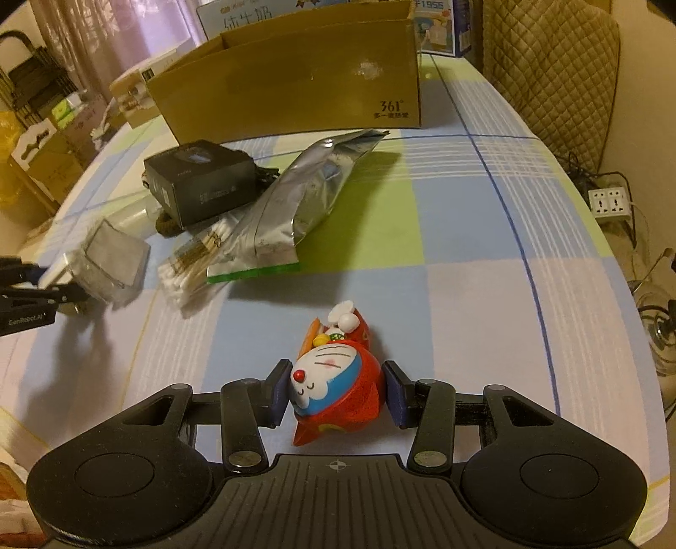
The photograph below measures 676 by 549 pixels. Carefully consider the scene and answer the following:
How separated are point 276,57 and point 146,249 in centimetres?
23.8

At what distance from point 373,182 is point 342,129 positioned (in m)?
0.112

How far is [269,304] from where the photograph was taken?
0.215 meters

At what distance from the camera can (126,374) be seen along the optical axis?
20.4 cm

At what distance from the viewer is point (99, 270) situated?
213 millimetres

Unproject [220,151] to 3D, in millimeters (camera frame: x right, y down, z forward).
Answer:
(-114, -137, 271)

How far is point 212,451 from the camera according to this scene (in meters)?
0.164

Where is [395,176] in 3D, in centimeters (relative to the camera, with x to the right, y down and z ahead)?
(5.1, -10.3, 26.7)

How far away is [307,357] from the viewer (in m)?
0.122

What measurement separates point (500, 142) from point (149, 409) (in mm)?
357

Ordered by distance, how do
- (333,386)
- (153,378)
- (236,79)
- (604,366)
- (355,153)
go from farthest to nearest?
(236,79) > (355,153) > (153,378) > (604,366) > (333,386)

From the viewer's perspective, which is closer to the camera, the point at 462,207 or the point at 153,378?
the point at 153,378

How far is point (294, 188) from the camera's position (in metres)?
0.185

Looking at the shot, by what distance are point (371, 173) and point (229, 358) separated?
199 millimetres

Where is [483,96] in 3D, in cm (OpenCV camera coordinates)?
(19.9, -26.5, 33.6)

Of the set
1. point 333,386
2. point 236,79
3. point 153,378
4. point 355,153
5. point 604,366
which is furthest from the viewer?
point 236,79

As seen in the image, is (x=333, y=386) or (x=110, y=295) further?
(x=110, y=295)

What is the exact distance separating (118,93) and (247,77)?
450 mm

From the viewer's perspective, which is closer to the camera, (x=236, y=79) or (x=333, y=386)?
(x=333, y=386)

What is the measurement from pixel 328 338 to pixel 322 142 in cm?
15.2

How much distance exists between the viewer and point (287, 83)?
0.282 metres

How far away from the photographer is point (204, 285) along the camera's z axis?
235 millimetres

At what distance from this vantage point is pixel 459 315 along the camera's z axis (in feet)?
0.605
